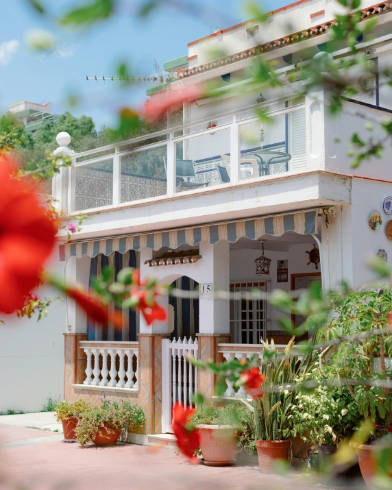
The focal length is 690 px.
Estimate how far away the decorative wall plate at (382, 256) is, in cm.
1008.6
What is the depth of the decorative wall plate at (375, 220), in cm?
1010.9
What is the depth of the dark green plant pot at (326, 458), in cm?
878.9
